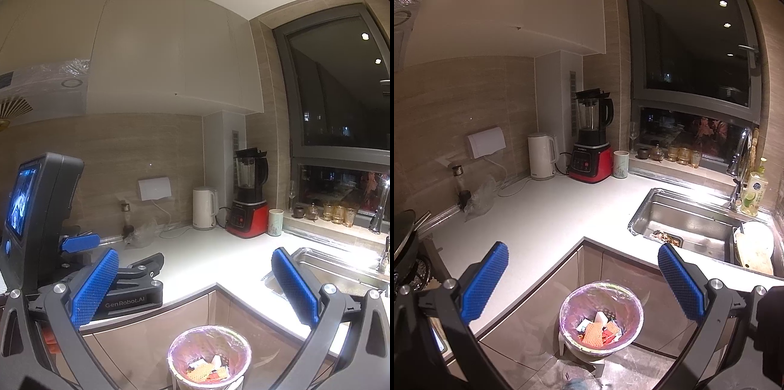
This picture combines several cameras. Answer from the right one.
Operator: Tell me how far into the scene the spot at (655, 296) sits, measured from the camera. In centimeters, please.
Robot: 55.9 cm.
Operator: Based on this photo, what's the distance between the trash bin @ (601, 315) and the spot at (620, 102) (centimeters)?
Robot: 103.1 cm.
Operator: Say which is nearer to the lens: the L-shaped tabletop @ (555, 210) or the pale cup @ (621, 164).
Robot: The L-shaped tabletop.
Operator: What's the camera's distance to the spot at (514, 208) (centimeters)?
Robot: 75.7 cm.
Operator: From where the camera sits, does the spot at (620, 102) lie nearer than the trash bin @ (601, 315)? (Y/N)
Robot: N.
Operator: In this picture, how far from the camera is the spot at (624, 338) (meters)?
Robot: 0.439 m.
